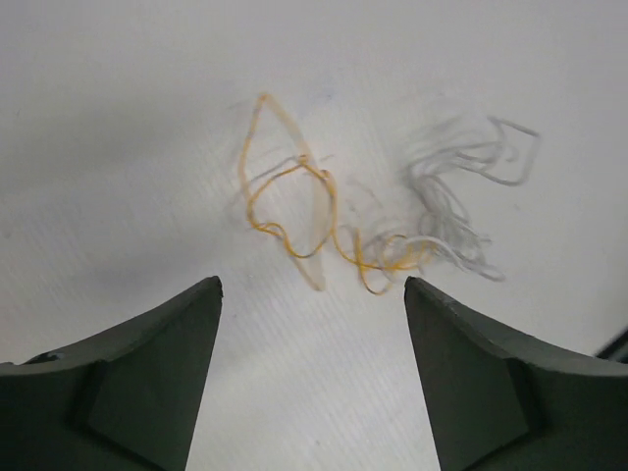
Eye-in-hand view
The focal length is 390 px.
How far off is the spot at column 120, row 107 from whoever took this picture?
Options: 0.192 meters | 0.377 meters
0.192 meters
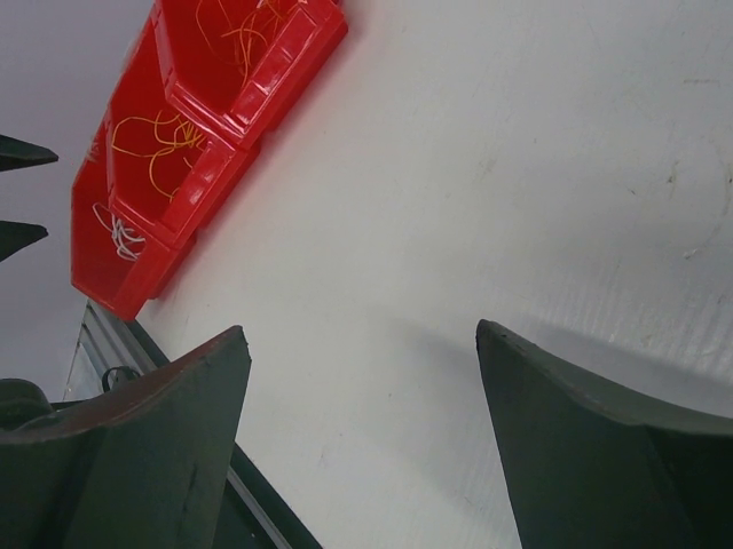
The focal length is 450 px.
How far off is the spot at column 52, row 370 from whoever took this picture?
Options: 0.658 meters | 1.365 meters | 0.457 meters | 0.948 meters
0.658 meters
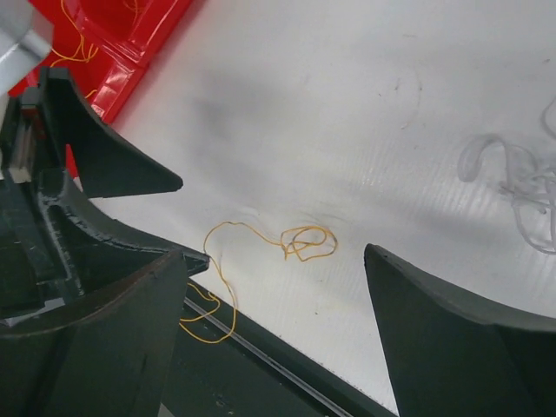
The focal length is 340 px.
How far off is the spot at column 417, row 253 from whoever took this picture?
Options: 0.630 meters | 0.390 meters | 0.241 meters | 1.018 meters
0.241 meters
